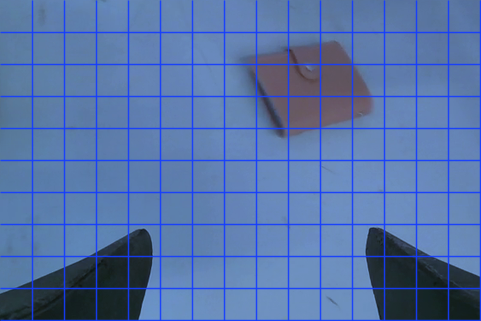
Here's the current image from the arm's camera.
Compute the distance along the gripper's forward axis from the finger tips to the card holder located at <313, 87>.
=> 199 mm.
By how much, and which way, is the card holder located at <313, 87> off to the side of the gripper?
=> 47 mm right.
